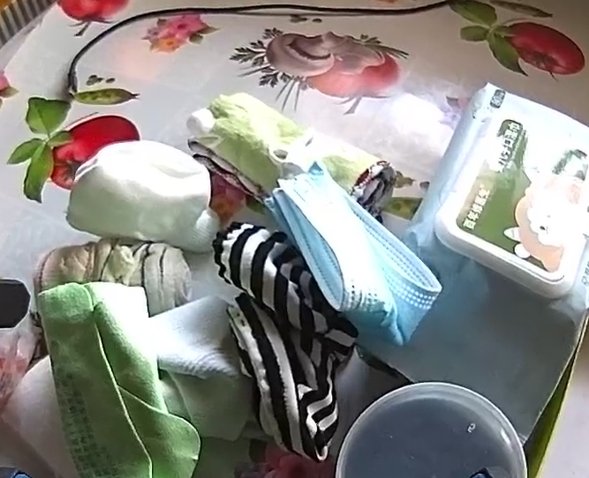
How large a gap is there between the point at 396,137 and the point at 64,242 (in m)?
0.217

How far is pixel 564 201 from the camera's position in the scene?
0.737 ft

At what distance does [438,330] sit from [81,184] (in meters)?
0.171

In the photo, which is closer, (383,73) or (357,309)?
(357,309)

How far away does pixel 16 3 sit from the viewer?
0.452 meters

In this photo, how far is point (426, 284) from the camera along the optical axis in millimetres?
208

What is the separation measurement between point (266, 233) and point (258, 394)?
7.1 cm

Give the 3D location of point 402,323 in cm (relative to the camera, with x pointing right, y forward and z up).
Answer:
(4.2, 20.7, -3.2)

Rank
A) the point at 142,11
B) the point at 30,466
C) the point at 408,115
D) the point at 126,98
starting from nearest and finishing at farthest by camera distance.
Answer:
1. the point at 30,466
2. the point at 408,115
3. the point at 126,98
4. the point at 142,11

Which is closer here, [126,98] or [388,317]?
[388,317]

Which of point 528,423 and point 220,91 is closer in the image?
point 528,423

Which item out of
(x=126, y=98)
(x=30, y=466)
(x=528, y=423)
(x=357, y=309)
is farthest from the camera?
(x=126, y=98)

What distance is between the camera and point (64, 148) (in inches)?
14.16

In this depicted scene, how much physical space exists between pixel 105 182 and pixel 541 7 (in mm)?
407

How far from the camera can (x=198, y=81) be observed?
382 millimetres

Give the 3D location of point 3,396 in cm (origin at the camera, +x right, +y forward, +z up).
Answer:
(-14.4, 23.2, -7.5)

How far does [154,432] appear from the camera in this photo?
0.198 m

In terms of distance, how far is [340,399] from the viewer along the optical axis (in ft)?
0.824

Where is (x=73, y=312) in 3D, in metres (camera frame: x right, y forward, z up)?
(-0.091, 0.209, -0.029)

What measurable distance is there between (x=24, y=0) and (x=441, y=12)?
1.280 ft

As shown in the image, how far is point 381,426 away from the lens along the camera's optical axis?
0.184 m

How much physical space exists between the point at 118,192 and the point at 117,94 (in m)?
0.176

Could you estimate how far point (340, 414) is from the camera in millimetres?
247
